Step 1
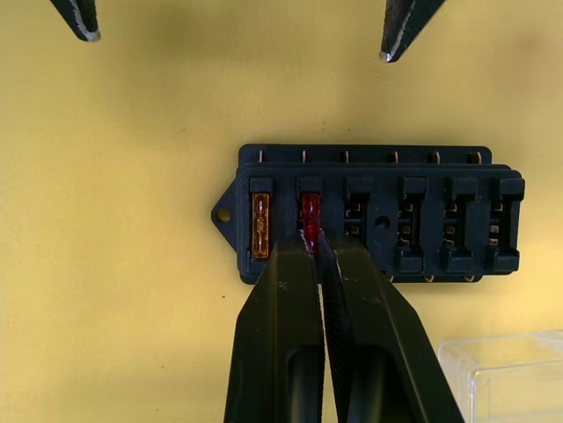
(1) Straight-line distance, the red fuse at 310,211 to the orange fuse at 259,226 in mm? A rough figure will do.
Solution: 16 millimeters
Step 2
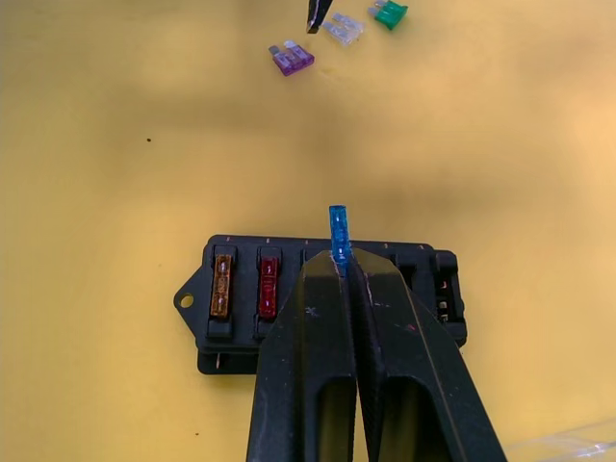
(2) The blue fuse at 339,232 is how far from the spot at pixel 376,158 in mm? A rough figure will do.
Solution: 98 millimeters
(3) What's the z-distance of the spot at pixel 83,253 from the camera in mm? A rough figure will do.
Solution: 148 millimeters
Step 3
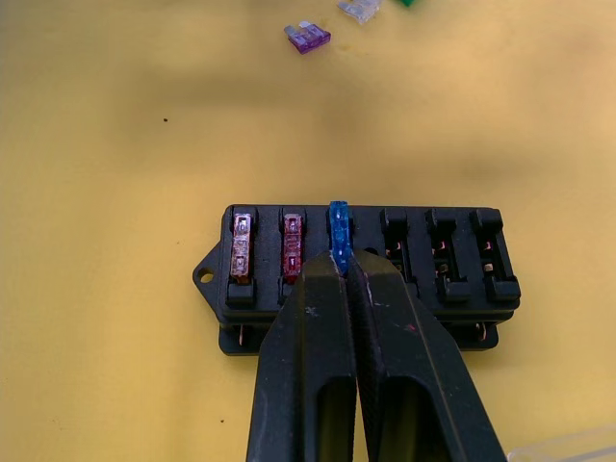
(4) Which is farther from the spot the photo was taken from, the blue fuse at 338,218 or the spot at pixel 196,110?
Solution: the spot at pixel 196,110
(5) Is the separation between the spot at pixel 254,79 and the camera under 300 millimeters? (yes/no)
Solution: yes
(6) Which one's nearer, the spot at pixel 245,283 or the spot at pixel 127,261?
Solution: the spot at pixel 245,283
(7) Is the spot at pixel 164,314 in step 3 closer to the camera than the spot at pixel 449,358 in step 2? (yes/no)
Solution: no
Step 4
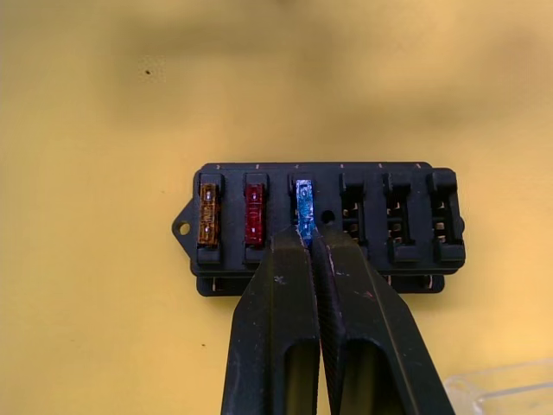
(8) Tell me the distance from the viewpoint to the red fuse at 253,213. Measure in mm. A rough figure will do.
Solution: 109 millimeters
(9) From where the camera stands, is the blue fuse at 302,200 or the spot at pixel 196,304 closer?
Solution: the blue fuse at 302,200
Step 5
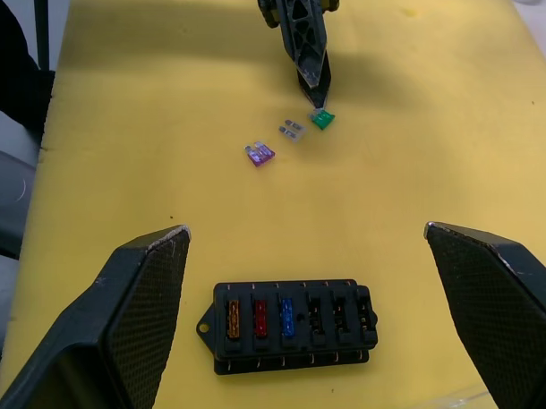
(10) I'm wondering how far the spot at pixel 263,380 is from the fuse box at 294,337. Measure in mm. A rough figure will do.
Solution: 37 millimeters
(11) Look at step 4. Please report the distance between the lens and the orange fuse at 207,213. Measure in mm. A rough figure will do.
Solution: 110 millimeters
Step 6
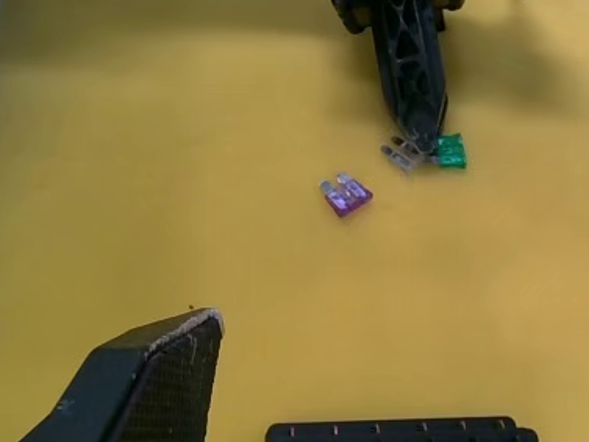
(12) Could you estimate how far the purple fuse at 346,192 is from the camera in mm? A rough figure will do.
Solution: 276 millimeters
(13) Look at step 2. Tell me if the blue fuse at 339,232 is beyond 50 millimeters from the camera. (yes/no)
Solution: yes
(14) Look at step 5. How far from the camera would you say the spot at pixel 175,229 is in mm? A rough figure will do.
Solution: 98 millimeters
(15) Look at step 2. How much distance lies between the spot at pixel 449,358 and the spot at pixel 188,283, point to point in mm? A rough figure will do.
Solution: 105 millimeters
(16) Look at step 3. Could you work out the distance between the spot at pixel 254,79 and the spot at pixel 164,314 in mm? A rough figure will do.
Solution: 114 millimeters
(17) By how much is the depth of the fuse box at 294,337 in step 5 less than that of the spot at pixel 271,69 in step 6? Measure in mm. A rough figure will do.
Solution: 116 millimeters
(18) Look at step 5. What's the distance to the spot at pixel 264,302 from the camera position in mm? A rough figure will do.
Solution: 198 millimeters
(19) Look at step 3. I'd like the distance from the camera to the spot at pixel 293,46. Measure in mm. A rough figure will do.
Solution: 191 millimeters
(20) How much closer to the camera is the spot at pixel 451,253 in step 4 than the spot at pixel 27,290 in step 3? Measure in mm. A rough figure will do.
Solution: 24 millimeters
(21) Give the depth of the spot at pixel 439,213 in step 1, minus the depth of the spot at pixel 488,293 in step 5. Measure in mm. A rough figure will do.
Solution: 34 millimeters
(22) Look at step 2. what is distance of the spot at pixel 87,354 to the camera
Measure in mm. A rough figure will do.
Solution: 136 millimeters
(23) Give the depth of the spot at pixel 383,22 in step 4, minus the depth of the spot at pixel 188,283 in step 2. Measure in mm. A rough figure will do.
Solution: 24 millimeters
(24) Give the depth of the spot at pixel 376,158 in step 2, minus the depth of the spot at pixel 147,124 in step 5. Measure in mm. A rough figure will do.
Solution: -80 millimeters
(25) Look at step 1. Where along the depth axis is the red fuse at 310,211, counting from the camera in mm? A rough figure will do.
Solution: 105 millimeters
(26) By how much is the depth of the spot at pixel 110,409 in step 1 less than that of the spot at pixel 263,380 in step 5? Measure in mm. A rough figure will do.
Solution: 75 millimeters
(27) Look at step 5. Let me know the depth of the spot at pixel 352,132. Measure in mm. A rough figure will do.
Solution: 309 millimeters
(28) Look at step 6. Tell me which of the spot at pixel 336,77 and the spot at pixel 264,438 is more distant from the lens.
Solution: the spot at pixel 336,77
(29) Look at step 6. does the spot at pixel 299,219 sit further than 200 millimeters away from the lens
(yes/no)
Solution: yes
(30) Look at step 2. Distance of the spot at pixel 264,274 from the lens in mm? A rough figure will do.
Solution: 126 millimeters
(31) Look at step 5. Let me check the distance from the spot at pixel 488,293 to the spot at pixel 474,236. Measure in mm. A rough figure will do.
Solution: 14 millimeters
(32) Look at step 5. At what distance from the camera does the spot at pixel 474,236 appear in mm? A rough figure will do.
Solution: 82 millimeters
